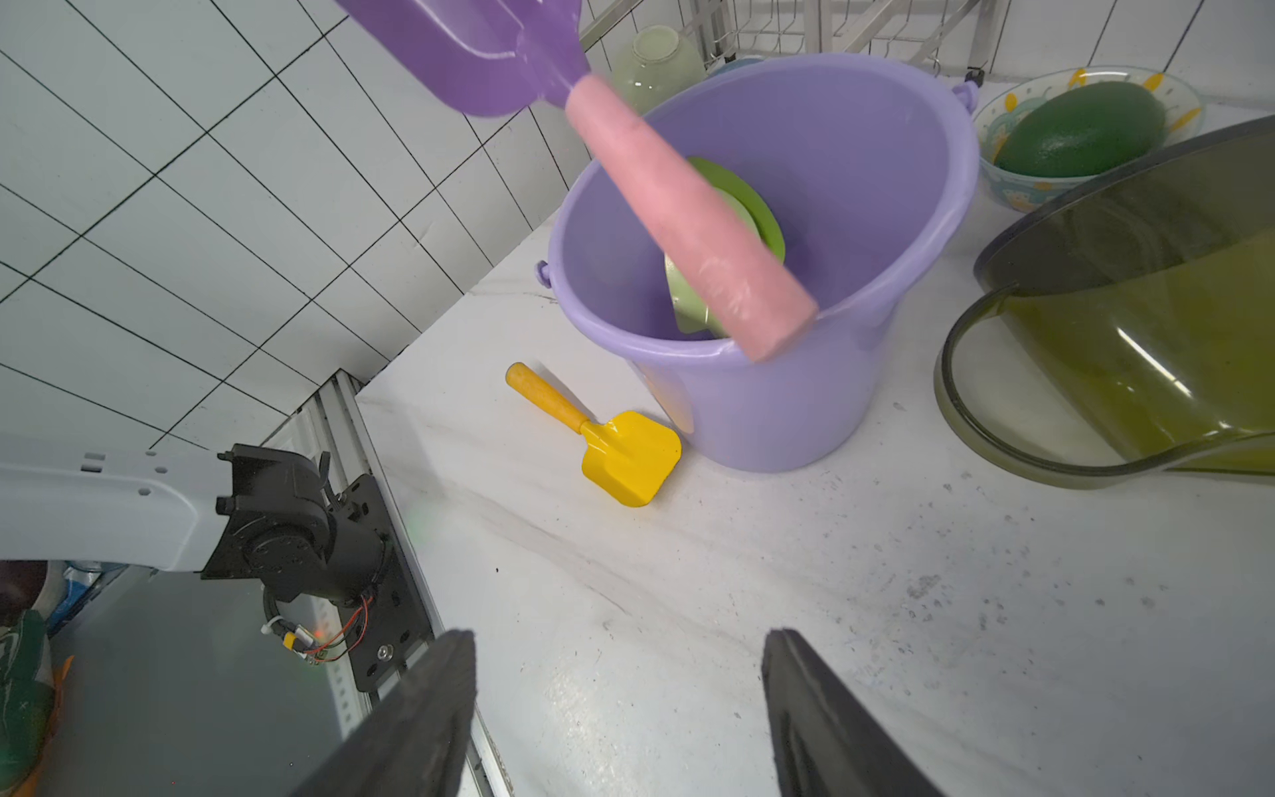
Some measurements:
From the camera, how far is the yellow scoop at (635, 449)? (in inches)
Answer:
The camera is 14.9 inches from the yellow scoop at (635, 449).
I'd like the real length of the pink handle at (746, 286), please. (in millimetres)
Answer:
About 134 millimetres.
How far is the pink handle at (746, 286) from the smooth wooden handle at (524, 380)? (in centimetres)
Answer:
Looks like 30.8 centimetres.
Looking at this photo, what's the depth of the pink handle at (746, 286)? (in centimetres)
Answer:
About 15.9 centimetres from the camera.
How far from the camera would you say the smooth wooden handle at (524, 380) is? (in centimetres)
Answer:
Looks like 43.4 centimetres.
